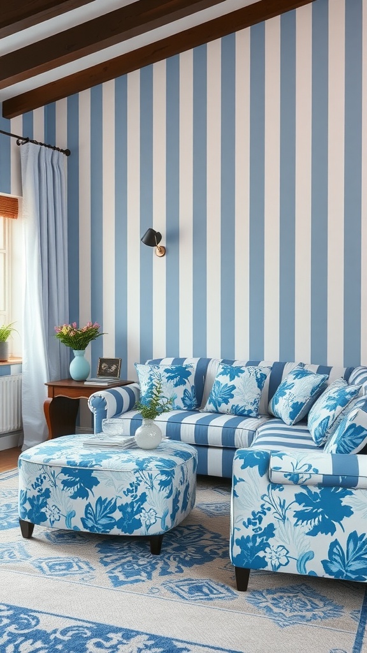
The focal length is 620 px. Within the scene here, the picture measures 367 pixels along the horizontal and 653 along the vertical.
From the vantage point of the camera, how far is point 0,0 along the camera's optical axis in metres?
3.94

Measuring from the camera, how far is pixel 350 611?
244 cm

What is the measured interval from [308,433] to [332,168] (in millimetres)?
2011

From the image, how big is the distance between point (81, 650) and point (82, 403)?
3479mm

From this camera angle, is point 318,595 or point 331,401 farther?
point 331,401

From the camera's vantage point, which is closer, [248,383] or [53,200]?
[248,383]

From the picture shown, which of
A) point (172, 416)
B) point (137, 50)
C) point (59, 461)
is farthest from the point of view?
point (137, 50)

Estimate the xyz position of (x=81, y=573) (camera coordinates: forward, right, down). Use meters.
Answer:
(2.76, -0.45, 1.10)

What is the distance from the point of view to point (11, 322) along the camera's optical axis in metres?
5.53

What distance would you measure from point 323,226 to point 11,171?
2658mm

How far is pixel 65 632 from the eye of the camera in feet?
7.36

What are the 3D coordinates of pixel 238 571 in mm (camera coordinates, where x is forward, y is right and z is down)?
(2600, 232, 1030)

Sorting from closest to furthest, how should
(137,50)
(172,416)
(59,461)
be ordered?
(59,461) → (172,416) → (137,50)

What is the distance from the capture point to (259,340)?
481cm

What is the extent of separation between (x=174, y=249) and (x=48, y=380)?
156cm

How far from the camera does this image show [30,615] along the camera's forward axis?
7.76 ft

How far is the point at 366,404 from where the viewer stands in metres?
2.68

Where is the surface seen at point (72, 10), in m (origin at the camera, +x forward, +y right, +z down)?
(4.14, -0.75, -2.12)

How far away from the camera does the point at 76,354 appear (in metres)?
5.14

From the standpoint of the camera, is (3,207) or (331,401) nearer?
(331,401)

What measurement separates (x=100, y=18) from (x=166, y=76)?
89 cm

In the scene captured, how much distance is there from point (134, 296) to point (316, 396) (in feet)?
6.51

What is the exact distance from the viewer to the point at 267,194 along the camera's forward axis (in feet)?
15.7
